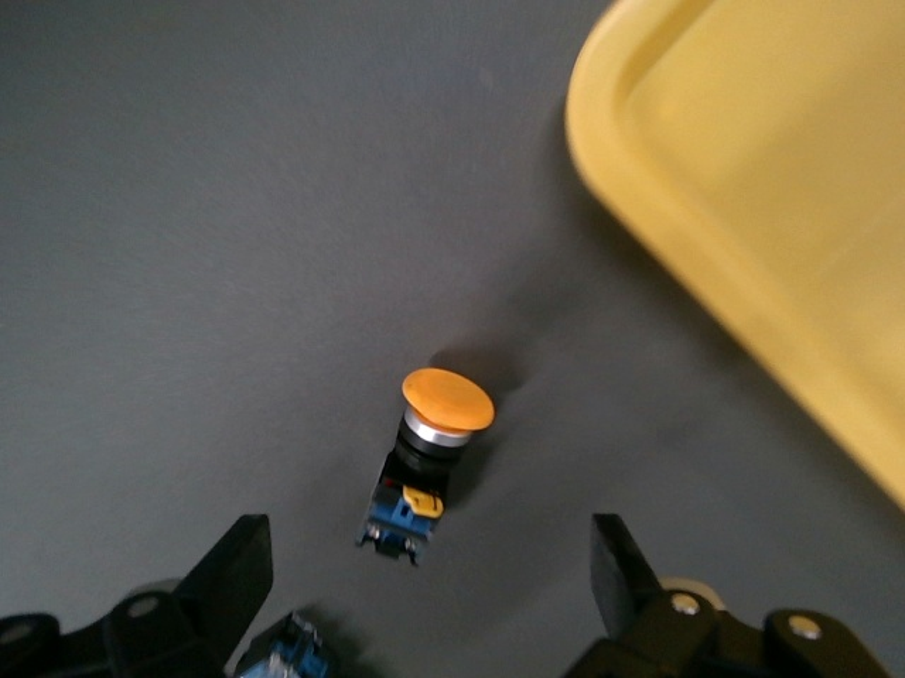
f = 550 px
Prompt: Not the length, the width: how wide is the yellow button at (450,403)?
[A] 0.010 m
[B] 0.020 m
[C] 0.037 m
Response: [C]

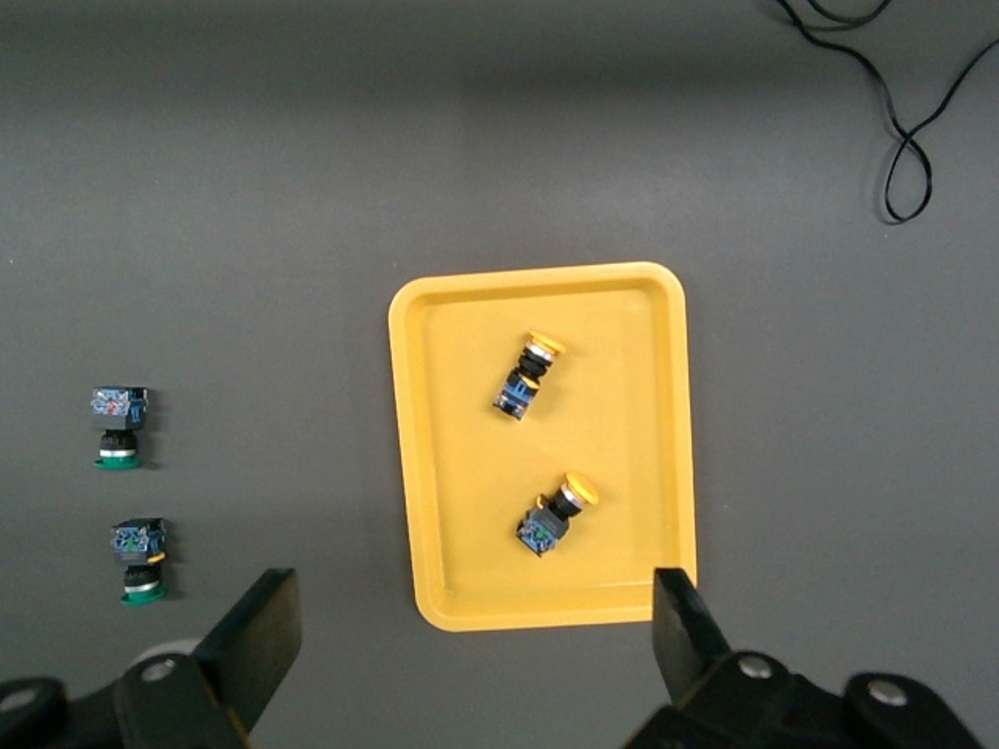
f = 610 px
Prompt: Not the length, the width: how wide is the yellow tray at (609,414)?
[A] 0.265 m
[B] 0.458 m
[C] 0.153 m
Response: [A]

